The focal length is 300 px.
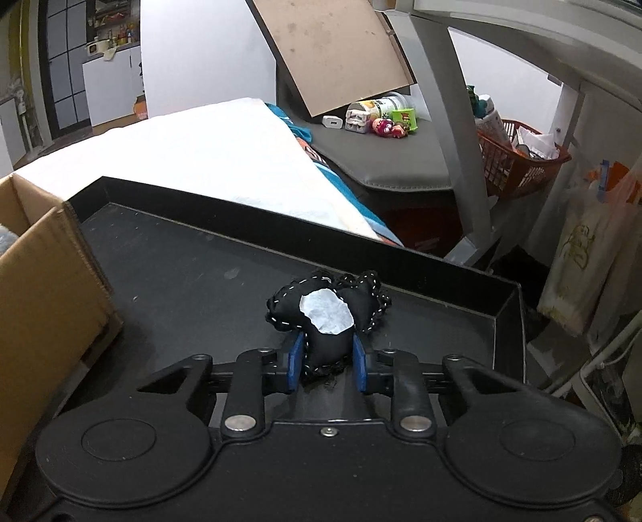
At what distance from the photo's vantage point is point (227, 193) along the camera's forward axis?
290mm

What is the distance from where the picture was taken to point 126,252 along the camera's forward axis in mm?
217

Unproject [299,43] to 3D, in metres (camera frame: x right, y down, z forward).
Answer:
(-0.067, -0.490, 0.529)

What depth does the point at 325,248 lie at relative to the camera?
0.672 feet

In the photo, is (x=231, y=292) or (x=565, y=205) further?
(x=565, y=205)

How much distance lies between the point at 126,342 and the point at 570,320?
0.532m

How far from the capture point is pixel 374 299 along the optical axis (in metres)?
0.152

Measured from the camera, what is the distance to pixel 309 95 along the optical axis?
559 millimetres

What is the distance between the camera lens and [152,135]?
45.2cm

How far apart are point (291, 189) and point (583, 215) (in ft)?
1.353

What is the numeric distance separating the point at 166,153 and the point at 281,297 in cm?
37.6

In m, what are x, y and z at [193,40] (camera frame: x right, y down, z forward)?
(-0.669, -1.101, 1.045)

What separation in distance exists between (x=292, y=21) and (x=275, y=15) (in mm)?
43

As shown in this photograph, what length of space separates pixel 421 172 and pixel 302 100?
1.017ft

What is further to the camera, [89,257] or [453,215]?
[453,215]

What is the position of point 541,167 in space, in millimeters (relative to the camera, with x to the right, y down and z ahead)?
(308, -141, 336)

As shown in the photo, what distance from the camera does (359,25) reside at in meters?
0.582

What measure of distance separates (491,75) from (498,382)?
2.415 ft

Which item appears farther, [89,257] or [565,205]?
[565,205]

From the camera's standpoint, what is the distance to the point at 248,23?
1091 mm

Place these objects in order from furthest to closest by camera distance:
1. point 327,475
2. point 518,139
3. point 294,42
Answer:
1. point 294,42
2. point 518,139
3. point 327,475

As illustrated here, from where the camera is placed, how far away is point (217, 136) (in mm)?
420

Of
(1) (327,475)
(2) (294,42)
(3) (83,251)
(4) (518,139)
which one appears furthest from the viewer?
(2) (294,42)
